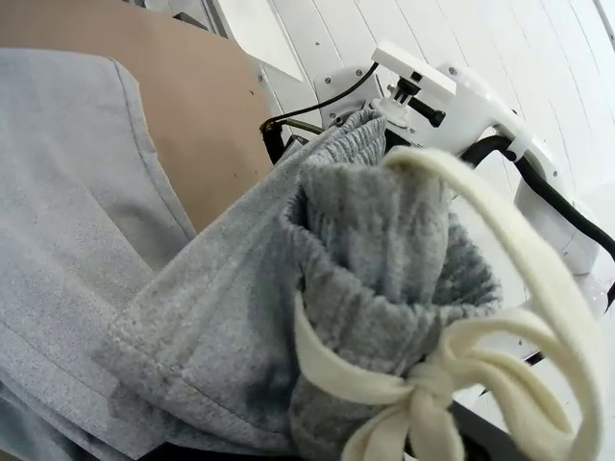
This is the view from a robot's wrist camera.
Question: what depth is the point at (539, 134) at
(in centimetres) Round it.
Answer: 137 centimetres

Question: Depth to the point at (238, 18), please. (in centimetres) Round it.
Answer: 79 centimetres

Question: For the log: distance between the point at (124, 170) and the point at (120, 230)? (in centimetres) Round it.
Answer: 7 centimetres

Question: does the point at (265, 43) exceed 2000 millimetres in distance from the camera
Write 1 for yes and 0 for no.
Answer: 0

